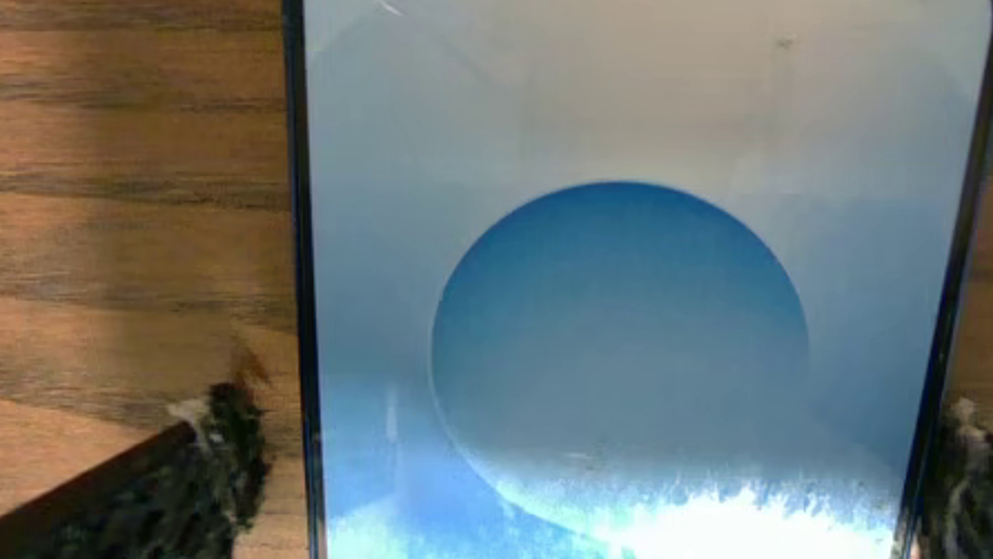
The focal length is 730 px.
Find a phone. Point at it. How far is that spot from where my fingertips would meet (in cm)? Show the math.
Where the fingertips would meet: pixel (584, 459), depth: about 9.5 cm
Phone: pixel (642, 110), depth: about 7.6 cm
Ahead = object depth - fingertip depth = 7.6 - 9.5 = -1.9 cm
Right of the fingertips: about 0.6 cm
Down from the fingertips: about -4.3 cm
Straight-line distance = sqrt(ahead^2 + right^2 + down^2) = sqrt((-1.9)^2 + 0.6^2 + (-4.3)^2) = 4.7 cm
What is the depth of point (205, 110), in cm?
8.5
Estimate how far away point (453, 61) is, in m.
0.075
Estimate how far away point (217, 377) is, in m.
0.094
